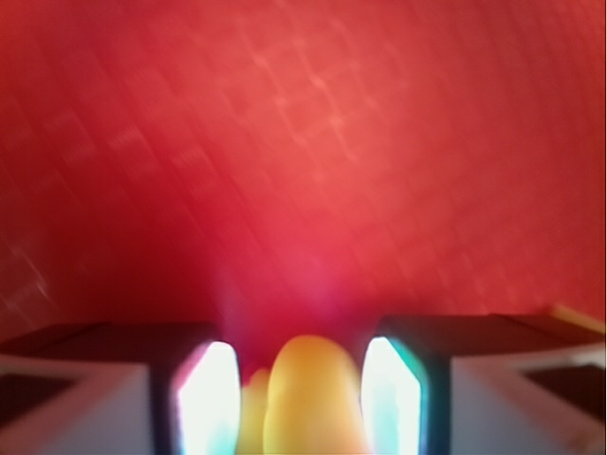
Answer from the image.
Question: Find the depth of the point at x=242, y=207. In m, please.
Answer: That's 0.072 m.

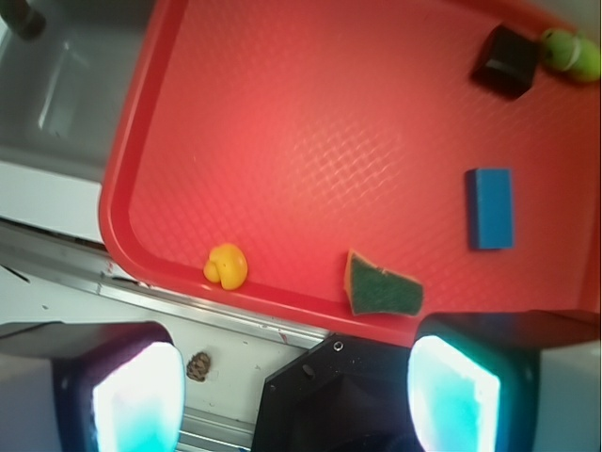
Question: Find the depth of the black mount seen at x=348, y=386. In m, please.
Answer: That's 0.217 m.

